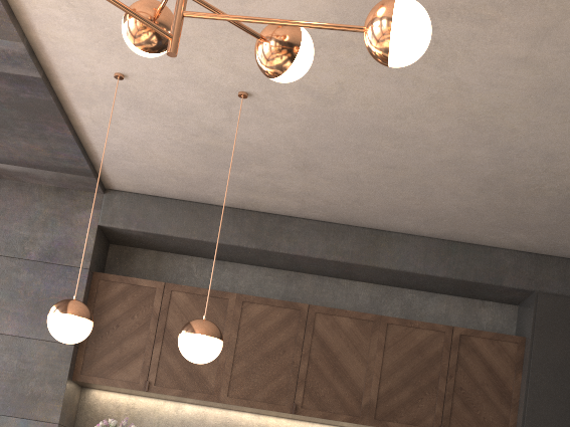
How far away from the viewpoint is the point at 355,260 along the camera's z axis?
6832 millimetres

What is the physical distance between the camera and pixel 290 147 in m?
5.71

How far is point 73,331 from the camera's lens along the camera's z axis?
4.58 meters

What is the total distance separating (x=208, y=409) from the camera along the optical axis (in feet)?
22.7

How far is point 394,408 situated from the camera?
260 inches

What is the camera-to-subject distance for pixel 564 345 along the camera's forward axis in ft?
21.7

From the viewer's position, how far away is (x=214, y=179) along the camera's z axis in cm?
645

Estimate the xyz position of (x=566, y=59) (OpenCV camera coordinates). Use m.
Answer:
(1.30, -0.70, 4.28)

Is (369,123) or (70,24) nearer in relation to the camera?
(70,24)

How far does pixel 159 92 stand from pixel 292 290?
249 cm

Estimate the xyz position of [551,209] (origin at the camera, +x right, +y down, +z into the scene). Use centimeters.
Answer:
(178, -2, 600)

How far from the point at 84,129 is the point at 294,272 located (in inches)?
85.8

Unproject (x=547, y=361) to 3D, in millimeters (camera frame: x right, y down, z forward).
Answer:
(1972, 1100, 6576)

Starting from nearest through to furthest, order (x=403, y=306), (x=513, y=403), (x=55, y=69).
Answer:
(x=55, y=69), (x=513, y=403), (x=403, y=306)

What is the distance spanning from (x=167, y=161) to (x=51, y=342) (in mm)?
1645

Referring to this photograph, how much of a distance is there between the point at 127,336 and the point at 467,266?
2.67 metres

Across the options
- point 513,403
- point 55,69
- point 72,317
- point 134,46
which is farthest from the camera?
point 513,403

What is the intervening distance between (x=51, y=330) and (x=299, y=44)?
2.40 m

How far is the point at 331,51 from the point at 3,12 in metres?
1.63

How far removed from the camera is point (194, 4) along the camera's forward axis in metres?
4.35

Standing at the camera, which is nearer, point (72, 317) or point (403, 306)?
point (72, 317)

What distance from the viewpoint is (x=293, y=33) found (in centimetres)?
290

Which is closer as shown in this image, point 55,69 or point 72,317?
point 72,317
